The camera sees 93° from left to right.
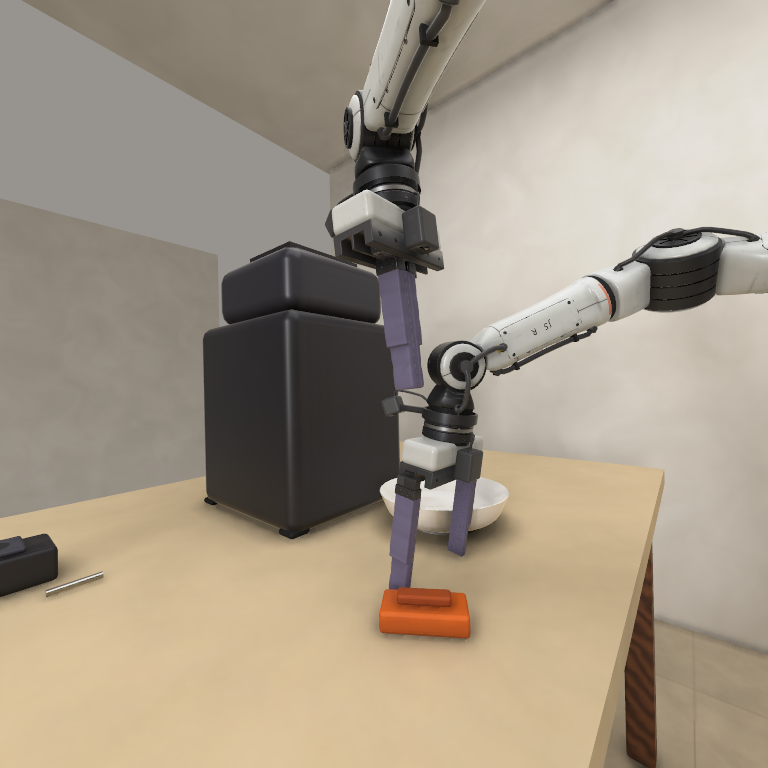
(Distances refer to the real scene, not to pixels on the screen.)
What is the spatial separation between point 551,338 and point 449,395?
0.146m

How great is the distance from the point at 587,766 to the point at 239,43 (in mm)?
2584

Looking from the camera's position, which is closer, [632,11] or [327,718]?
[327,718]

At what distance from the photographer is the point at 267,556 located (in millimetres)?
533

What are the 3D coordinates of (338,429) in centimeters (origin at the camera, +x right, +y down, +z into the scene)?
(-8.3, 8.3, 65.9)

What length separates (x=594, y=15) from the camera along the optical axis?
1652mm

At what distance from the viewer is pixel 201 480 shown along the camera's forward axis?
3.219 ft

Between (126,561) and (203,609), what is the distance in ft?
0.684

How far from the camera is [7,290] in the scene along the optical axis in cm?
295.9

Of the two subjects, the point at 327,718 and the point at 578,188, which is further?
the point at 578,188

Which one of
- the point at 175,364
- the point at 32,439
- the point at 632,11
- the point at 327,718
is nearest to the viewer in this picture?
the point at 327,718

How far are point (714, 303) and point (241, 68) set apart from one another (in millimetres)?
2488

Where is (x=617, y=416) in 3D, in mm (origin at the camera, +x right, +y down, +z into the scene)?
(1043, 145, 1618)

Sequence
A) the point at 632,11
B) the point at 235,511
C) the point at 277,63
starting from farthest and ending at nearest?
the point at 277,63 > the point at 632,11 > the point at 235,511

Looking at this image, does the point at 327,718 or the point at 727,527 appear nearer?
the point at 327,718

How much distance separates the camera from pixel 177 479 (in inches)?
154.14

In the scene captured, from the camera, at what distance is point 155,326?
3.779 metres

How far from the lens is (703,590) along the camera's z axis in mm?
1440

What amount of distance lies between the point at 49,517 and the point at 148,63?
2294 mm

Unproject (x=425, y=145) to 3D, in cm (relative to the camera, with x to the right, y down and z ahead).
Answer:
(25.7, -147.9, 224.6)

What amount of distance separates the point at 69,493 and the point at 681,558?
14.421 feet

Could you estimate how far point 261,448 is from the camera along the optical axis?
0.636m

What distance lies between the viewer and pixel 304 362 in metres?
0.603
